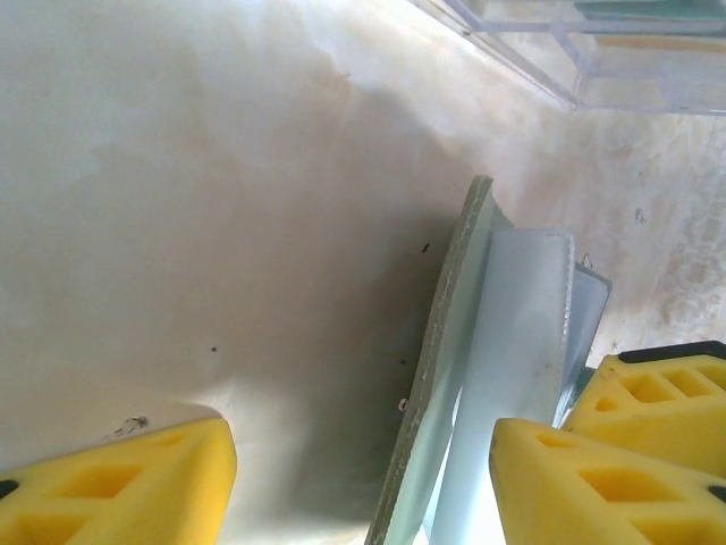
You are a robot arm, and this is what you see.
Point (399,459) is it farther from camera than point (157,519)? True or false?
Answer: True.
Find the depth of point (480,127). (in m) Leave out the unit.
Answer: 0.119
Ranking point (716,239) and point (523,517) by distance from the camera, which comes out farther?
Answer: point (716,239)
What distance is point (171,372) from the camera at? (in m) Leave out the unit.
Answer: 0.081
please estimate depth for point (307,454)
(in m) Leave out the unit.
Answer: 0.110
